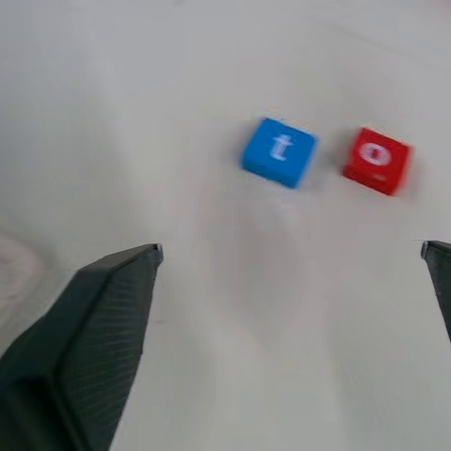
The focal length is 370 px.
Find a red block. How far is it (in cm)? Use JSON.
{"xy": [378, 160], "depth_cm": 18.7}
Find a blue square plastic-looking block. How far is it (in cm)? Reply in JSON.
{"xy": [277, 154], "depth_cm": 18.0}
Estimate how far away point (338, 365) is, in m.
0.144
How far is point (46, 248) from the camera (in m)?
0.147
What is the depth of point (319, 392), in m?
0.139
